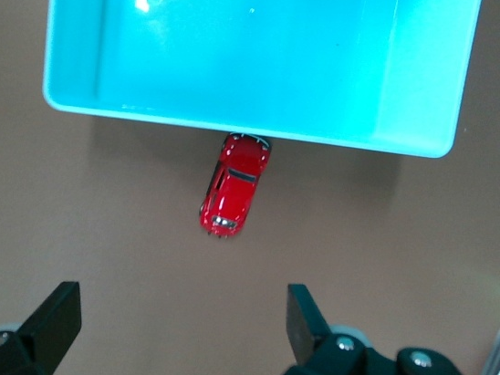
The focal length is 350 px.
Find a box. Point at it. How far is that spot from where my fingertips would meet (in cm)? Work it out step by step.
Where the fingertips would meet: pixel (187, 291), depth: about 16.4 cm
Box: pixel (264, 34), depth: about 34.5 cm
Ahead = object depth - fingertip depth = 34.5 - 16.4 = 18.1 cm
Right of the fingertips: about 6.3 cm
Down from the fingertips: about -18.6 cm
Total distance = sqrt(ahead^2 + right^2 + down^2) = sqrt(18.1^2 + 6.3^2 + (-18.6)^2) = 26.7 cm
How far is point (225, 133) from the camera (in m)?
0.359
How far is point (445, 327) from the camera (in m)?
0.403
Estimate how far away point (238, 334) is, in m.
0.398
